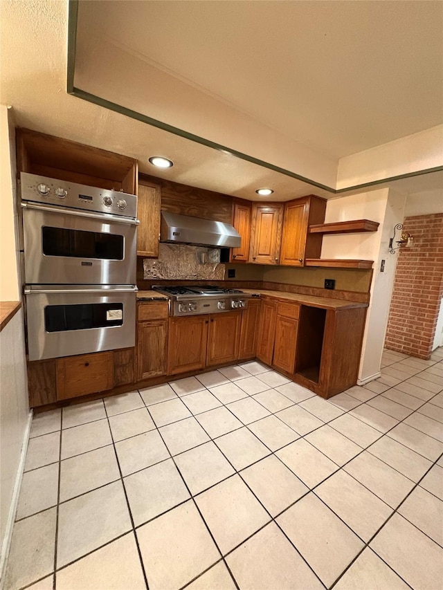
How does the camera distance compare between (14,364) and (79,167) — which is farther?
(79,167)

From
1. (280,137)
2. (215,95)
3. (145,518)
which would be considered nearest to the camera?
(145,518)

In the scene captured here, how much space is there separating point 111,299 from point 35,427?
3.53ft

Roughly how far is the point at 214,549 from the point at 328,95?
2.71 meters

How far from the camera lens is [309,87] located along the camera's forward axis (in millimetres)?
1576

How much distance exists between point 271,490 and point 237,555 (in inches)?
15.0

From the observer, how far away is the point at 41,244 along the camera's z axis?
1688mm

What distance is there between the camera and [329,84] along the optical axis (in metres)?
1.54

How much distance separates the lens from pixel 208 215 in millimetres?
2926

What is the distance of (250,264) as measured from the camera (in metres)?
3.63

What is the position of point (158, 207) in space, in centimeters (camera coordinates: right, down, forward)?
(-67, -92, 248)

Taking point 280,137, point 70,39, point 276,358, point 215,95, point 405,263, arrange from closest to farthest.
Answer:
1. point 70,39
2. point 215,95
3. point 280,137
4. point 276,358
5. point 405,263

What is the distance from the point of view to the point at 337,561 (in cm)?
106

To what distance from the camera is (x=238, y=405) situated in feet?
7.12

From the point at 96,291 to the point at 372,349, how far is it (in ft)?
9.60

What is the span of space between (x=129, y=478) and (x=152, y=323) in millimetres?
1221

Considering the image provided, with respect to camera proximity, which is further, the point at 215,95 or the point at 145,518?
the point at 215,95

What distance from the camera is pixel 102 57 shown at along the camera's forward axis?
4.38 feet

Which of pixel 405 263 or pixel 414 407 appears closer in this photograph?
pixel 414 407

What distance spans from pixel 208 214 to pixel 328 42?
72.7 inches

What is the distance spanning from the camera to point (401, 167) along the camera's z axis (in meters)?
2.10

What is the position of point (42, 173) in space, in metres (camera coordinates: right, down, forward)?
(-1.62, -1.09, 2.13)

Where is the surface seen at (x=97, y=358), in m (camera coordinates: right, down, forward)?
(-1.08, 0.55, 2.05)
